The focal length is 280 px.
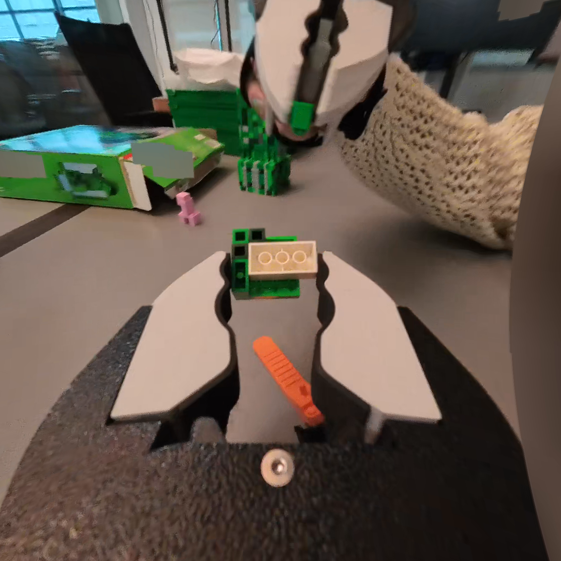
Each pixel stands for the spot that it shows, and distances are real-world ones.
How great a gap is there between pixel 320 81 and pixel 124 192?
362mm

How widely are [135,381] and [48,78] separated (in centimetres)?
433.0

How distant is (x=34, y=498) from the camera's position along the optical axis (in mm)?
49

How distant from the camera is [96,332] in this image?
8.67 inches

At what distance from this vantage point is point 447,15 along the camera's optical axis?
2023 millimetres

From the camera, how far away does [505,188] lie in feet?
0.847

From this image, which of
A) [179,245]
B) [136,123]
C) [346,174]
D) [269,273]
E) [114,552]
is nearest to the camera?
[114,552]

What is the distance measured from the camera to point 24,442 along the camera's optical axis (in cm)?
15.7

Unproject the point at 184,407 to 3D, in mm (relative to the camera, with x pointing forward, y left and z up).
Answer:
(63, 22, -29)

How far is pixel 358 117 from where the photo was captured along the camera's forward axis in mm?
178

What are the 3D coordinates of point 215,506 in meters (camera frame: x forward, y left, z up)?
(0.045, 0.011, -0.036)

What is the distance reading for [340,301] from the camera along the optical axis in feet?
0.316

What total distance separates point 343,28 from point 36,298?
0.316m

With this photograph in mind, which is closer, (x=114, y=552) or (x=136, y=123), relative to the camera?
(x=114, y=552)

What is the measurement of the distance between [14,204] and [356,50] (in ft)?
1.765

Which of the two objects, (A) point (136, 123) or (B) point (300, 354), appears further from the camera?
(A) point (136, 123)

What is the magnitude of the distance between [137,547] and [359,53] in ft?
0.564

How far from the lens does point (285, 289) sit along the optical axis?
0.442ft

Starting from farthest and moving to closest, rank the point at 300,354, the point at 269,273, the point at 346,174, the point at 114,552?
the point at 346,174 → the point at 300,354 → the point at 269,273 → the point at 114,552

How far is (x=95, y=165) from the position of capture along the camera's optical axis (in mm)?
372

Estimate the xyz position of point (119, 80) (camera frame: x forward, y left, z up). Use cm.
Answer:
(117.7, 70.5, 87.6)

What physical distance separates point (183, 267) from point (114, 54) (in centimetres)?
144.4

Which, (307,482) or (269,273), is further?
(269,273)
